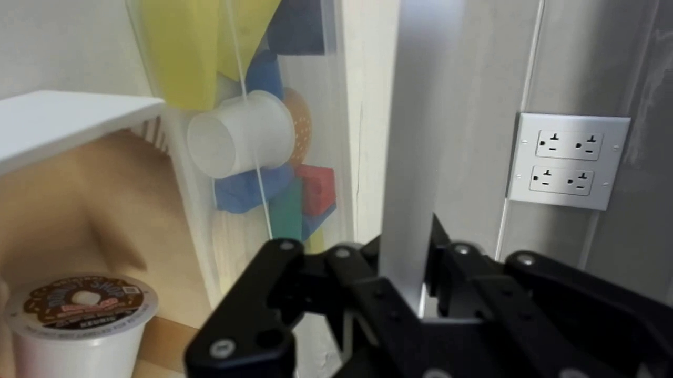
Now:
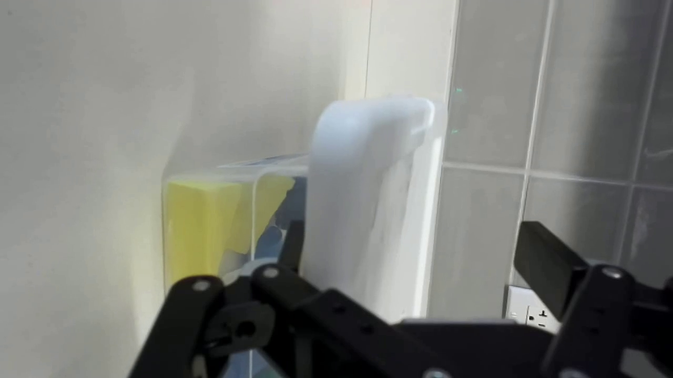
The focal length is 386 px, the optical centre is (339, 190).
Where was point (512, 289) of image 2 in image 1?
[524, 115]
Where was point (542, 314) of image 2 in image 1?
[554, 137]
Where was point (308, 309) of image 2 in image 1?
on the gripper
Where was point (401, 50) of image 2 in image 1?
out of view
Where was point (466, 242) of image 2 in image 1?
[476, 71]
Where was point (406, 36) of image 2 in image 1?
out of view
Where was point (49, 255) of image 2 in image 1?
out of view
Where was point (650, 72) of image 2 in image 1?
out of view
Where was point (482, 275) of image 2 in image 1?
[493, 106]
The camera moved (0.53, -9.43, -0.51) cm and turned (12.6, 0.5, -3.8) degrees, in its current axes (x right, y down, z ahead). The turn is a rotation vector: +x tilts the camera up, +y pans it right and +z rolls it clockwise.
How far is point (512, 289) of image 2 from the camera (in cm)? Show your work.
Same point in image 1: (524, 115)
Lens distortion: small
Corrected for the turn = (524, 115) rotated by (-12.6, -0.5, 3.8) degrees = (519, 213)
Parallax in y = 213 - 289 = -76 px
Pixels from centre = 213 - 190 = 23 px
Depth = (focal length * move down - pixels from centre * move ahead) / parallax = (386 * (-9.43) - 23 * (-0.51)) / (-76) = (-3639.98 - (-11.73)) / (-76) = -3628.25 / (-76) = 47.7 cm
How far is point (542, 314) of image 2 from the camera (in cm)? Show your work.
Same point in image 1: (554, 137)
Lens distortion: small
Corrected for the turn = (554, 137) rotated by (-12.6, -0.5, 3.8) degrees = (549, 236)
Parallax in y = 236 - 314 = -78 px
Pixels from centre = 236 - 190 = 46 px
Depth = (focal length * move down - pixels from centre * move ahead) / parallax = (386 * (-9.43) - 46 * (-0.51)) / (-78) = (-3639.98 - (-23.46)) / (-78) = -3616.52 / (-78) = 46.4 cm
